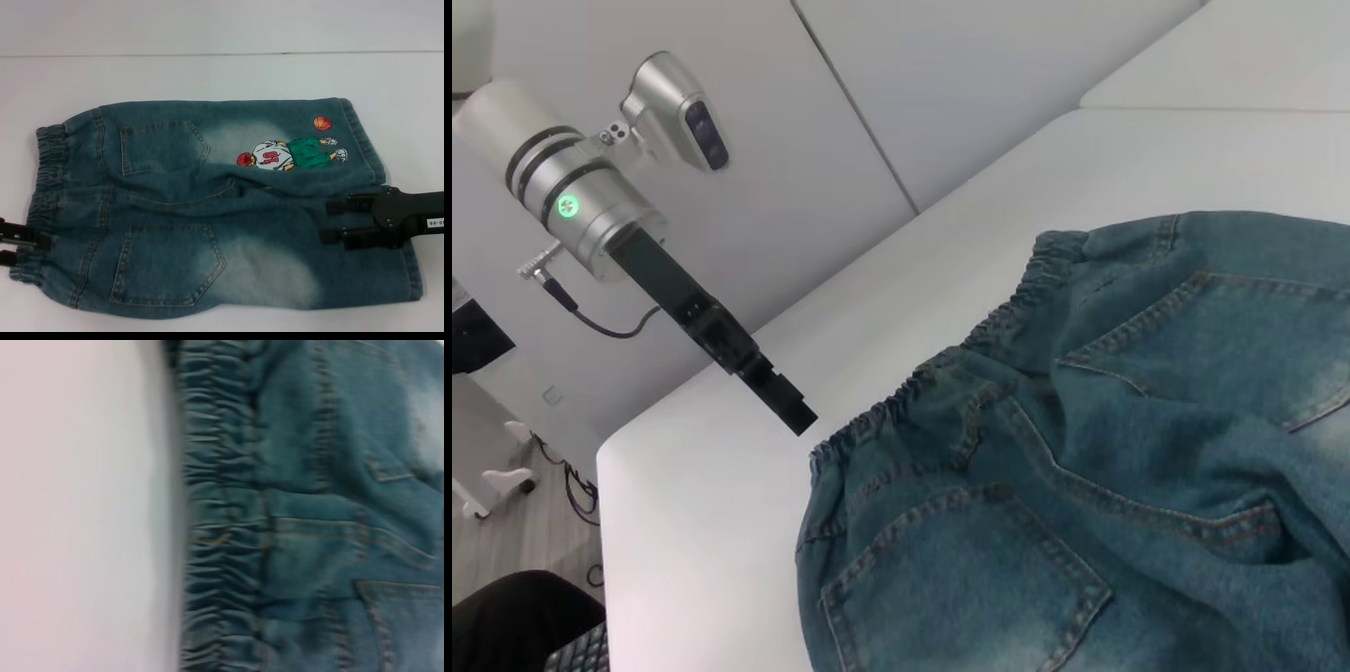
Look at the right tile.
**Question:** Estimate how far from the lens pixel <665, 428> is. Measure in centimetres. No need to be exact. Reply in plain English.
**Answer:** The estimated depth of pixel <665, 428> from the camera is 75 centimeters.

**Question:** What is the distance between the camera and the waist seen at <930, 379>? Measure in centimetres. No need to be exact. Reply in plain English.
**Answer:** From the viewpoint of this photo, the waist seen at <930, 379> is 52 centimeters away.

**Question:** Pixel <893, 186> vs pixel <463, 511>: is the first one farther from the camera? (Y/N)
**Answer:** N

